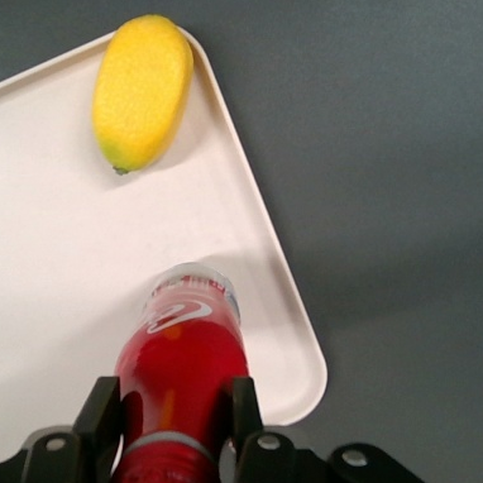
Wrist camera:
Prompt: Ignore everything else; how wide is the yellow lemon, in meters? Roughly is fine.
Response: about 0.05 m

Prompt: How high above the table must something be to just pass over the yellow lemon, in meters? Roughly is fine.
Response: about 0.05 m

